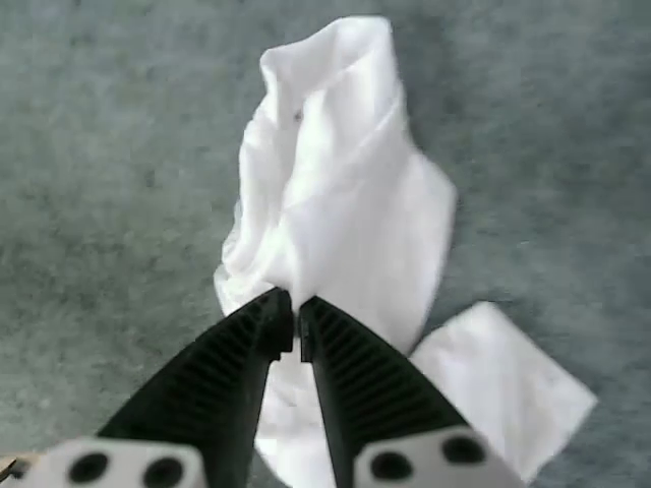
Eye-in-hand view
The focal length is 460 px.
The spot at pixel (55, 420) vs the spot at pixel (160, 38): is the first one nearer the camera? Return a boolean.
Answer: false
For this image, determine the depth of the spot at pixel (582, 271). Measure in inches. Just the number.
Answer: 8.0
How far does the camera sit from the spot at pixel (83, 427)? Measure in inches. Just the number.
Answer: 10.0
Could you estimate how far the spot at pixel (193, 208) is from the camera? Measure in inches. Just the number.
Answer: 8.2
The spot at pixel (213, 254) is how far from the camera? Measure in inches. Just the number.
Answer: 8.4
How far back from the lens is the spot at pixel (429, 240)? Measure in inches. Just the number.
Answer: 7.4
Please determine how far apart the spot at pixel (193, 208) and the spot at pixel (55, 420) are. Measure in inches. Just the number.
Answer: 5.9
